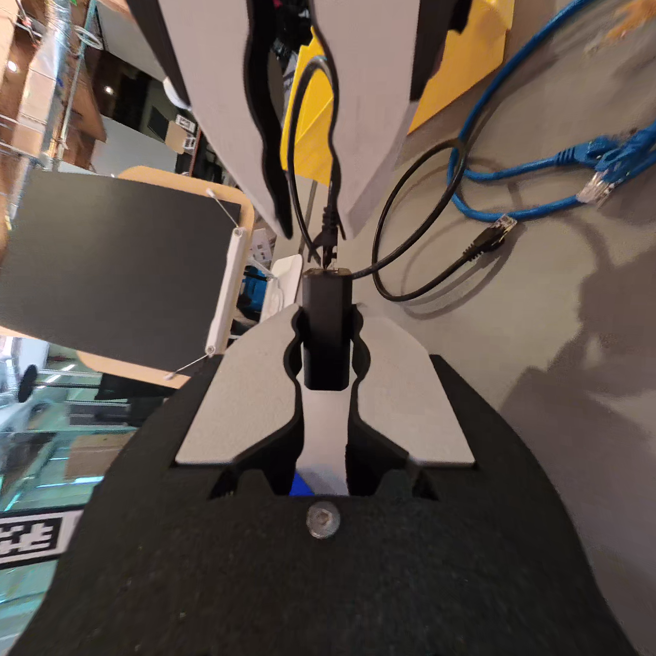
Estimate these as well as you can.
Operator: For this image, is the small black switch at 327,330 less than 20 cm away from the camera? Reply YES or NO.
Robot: YES
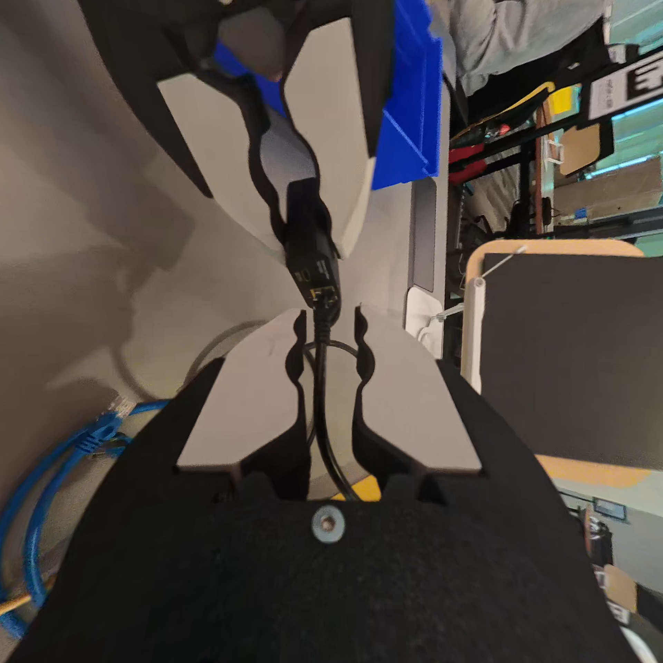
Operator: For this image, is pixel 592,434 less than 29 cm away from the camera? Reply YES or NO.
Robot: NO
